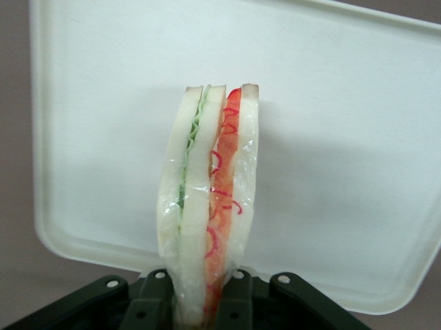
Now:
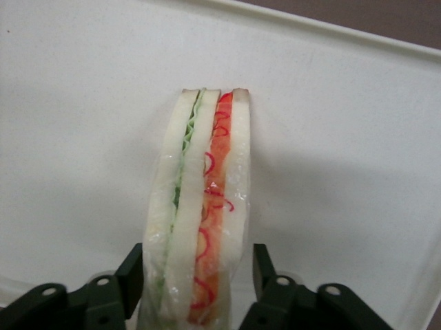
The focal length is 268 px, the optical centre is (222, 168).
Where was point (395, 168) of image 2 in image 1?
[412, 133]
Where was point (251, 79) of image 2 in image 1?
[292, 59]
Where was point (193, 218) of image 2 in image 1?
moved
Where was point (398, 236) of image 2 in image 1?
[412, 191]
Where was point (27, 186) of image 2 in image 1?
[97, 158]
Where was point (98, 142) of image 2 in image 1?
[158, 118]
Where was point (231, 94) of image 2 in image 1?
moved
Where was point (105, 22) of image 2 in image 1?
[165, 12]
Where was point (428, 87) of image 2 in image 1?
out of view
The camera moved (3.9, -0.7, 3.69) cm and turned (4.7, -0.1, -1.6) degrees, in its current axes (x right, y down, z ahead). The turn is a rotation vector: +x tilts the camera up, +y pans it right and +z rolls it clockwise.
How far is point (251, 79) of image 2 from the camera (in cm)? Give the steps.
Match in image 1: (292, 59)
Lens distortion: small
Corrected for the turn = (292, 59) rotated by (-4.7, 0.1, 1.6) degrees = (293, 86)
Parallax in x = 293 - 251 = 42 px
Pixels from centre = 293 - 222 = 71 px
Depth = (focal length * move right - pixels from centre * move ahead) / parallax = (268 * 3.9 - 71 * 3.69) / 42 = (1045.2 - 261.99) / 42 = 783.21 / 42 = 18.6 cm
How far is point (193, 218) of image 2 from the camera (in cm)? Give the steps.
Match in image 1: it moved, so can't triangulate
Depth by eye: about 12.2 cm
